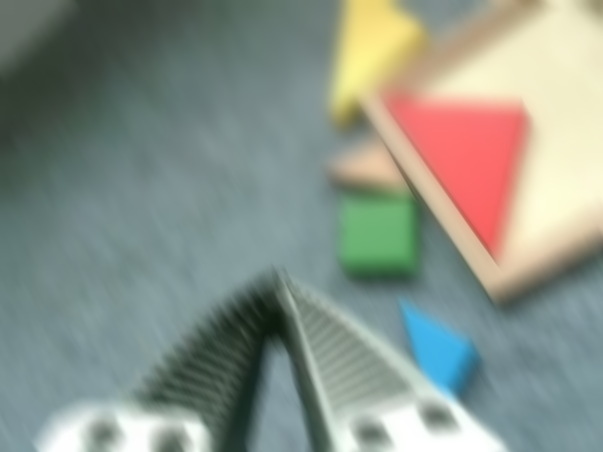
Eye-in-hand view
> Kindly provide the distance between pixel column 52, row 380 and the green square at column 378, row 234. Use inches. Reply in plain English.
About 9.1in.
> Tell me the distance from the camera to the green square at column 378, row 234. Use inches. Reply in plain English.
That's 7.9in.
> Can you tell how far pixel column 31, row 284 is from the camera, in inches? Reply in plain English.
I'd estimate 12.3in.
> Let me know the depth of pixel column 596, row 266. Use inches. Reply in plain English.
The depth is 6.7in.
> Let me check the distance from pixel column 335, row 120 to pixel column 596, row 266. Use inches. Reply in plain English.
I get 5.5in.
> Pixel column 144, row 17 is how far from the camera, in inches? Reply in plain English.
13.7in.
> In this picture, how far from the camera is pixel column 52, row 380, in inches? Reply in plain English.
Estimated at 10.9in.
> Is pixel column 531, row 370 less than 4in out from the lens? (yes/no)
No
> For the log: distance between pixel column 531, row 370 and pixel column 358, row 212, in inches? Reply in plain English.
Best guess: 3.9in.
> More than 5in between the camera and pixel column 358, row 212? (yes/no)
Yes
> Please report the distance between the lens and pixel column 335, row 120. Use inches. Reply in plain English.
It's about 9.2in away.
